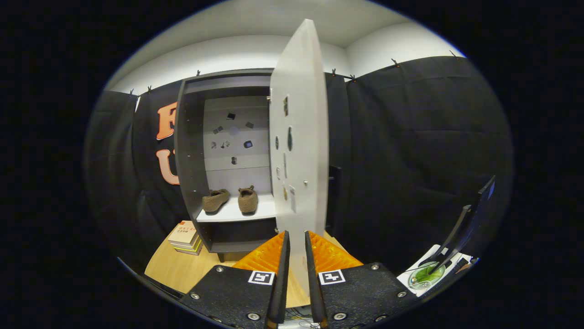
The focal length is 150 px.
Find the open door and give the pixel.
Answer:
[299,137]

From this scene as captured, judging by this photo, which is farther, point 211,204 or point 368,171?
point 368,171

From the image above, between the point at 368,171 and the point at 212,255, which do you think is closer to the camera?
the point at 212,255

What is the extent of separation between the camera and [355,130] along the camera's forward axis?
0.919 m

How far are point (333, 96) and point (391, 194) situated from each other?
796mm

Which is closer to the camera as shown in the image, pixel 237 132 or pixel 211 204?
pixel 211 204

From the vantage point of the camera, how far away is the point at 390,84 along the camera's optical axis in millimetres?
584

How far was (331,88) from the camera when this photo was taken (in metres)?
0.844

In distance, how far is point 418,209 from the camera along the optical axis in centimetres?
57.3

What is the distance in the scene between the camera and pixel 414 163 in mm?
594

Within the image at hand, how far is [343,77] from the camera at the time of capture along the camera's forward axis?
2.748ft

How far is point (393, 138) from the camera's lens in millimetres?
693

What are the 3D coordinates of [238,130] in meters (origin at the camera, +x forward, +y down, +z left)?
(0.701, -0.232, 0.294)

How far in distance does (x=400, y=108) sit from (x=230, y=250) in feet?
3.803

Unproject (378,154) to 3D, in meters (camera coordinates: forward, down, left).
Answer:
(0.805, -0.113, -0.496)

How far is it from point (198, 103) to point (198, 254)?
0.871 metres

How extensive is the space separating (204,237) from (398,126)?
112.4cm

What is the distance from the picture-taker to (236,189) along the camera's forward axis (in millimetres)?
752
